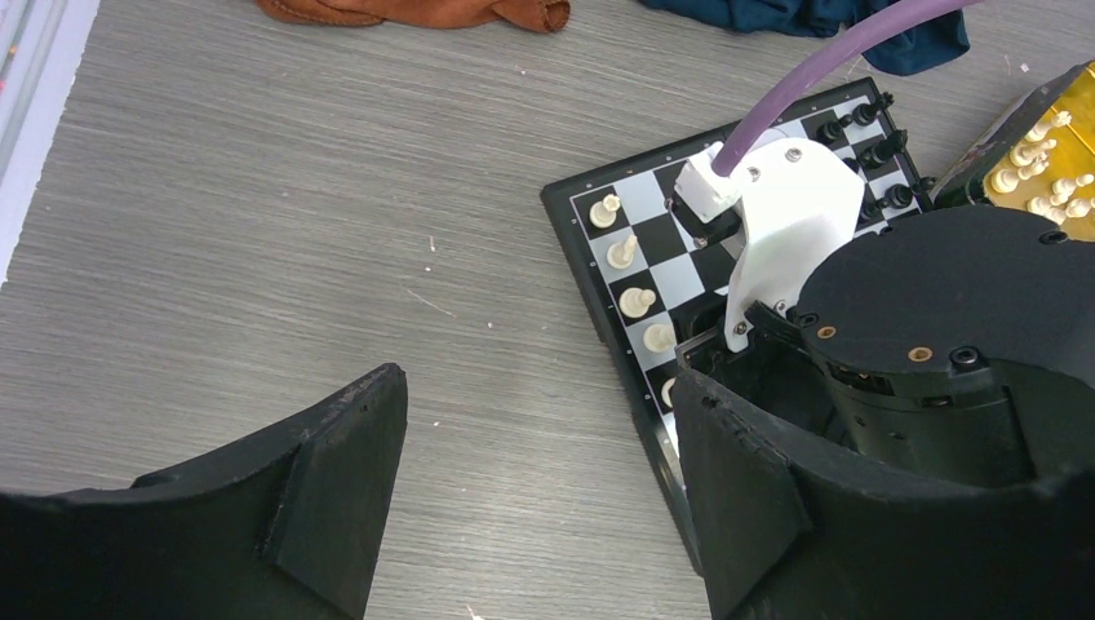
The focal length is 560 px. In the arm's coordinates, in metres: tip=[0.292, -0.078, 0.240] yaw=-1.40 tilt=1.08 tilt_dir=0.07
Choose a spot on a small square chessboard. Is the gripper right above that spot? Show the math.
Small square chessboard: pixel (682, 270)
Going straight down, the gripper lands at: (480, 407)
Error right in the image ≈ 0.135 m
Error up in the image ≈ 0.092 m
Image right, in the arm's axes = (cos(yaw), sin(yaw)) = (cos(-1.40), sin(-1.40)) = (0.170, -0.985)
Image up, in the arm's axes = (-sin(yaw), cos(yaw)) = (0.985, 0.170)
Move = error right × image right + error up × image up = 0.135 × (0.170, -0.985) + 0.092 × (0.985, 0.170) = (0.114, -0.117) m
Target = tip + move = (0.292, -0.078) + (0.114, -0.117) = (0.406, -0.195) m
Distance to move = √(0.114² + (-0.117)²) = 0.163 m
Lined up (within 0.02 m)? 0.163 ≥ 0.02, so no
